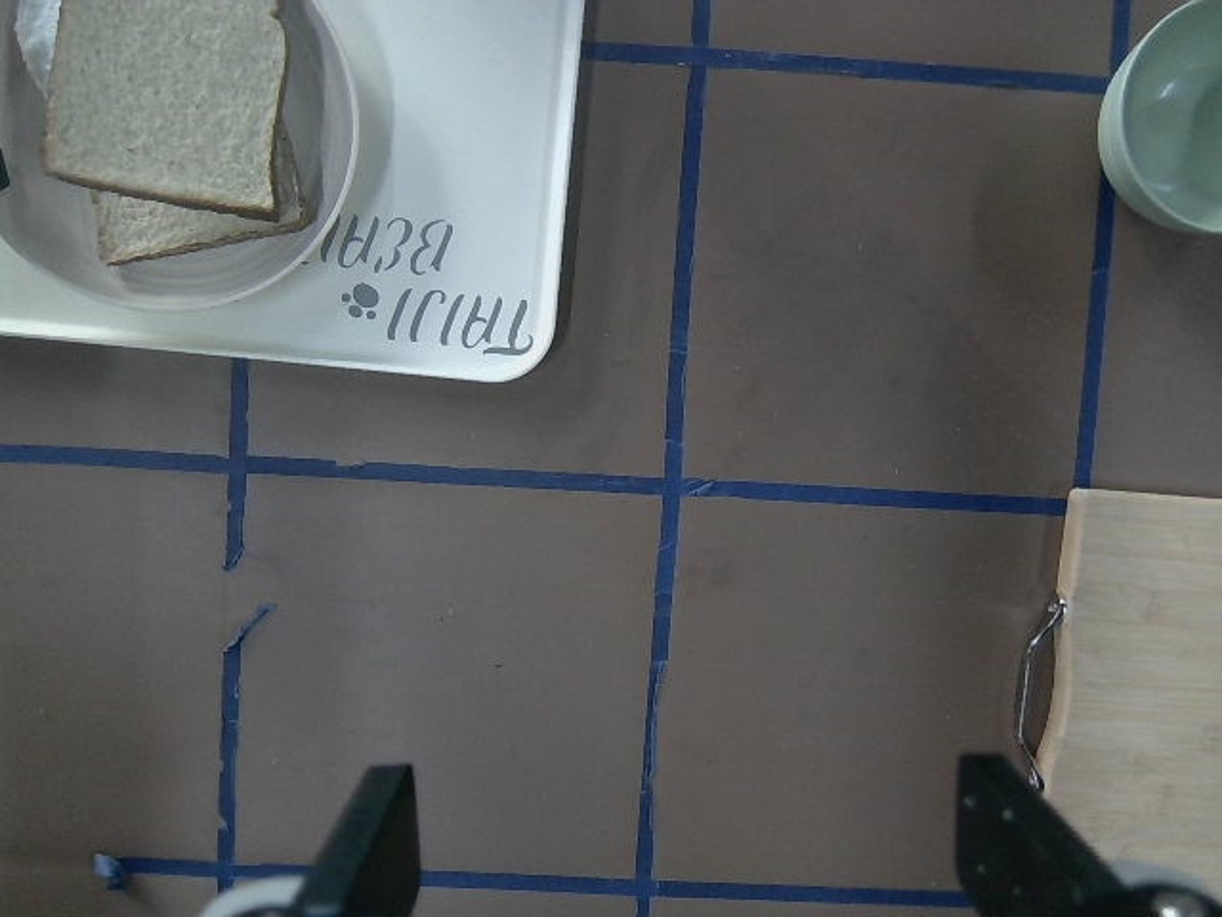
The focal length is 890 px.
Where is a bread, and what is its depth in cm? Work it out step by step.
Location: (163, 106)
Edges: (50, 94), (277, 110)
Apparent size = √((277 − 50)² + (110 − 94)²) = 228 px
Real size ≈ 10.6 cm
Depth = focal length × real size / apparent size = 890 × 10.6 / 228 = 41.4 cm
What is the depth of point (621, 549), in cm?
50.8
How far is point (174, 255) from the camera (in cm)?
48.0
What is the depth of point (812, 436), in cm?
50.5
